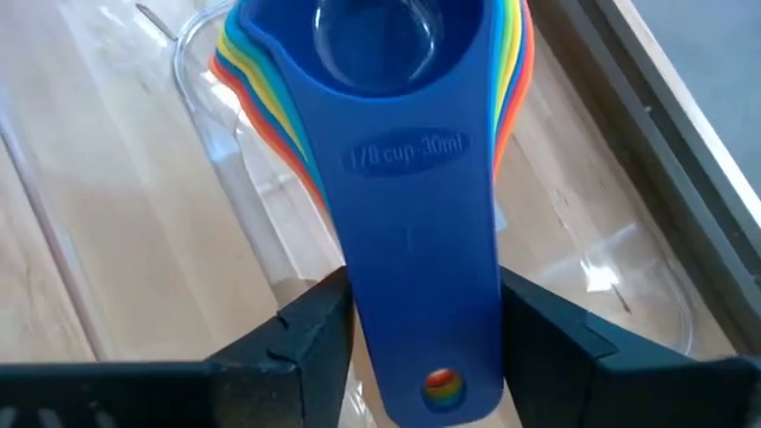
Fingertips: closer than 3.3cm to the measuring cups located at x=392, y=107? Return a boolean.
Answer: false
